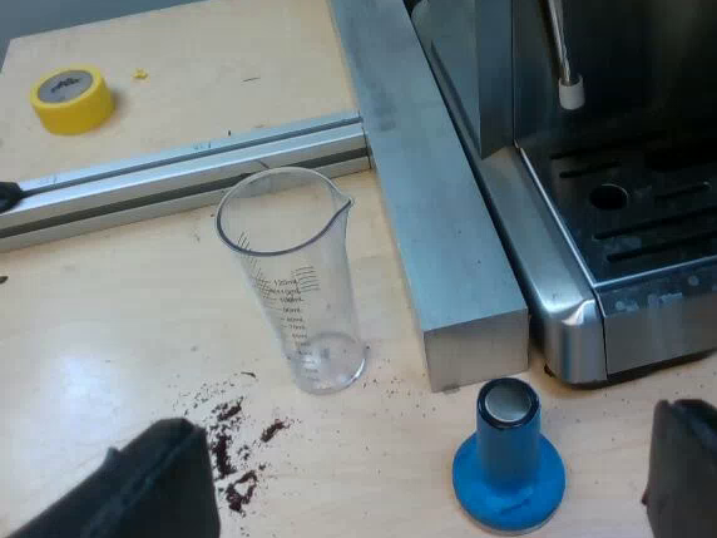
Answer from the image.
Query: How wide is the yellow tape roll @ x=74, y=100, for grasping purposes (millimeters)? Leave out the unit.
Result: 55
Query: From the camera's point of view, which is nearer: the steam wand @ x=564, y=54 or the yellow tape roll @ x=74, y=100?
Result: steam wand
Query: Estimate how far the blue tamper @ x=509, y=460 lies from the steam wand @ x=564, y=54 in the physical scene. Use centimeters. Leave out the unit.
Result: 20.2
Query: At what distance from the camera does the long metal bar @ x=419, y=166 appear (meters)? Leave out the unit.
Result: 0.429
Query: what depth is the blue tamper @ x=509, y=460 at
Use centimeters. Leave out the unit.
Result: 31.3
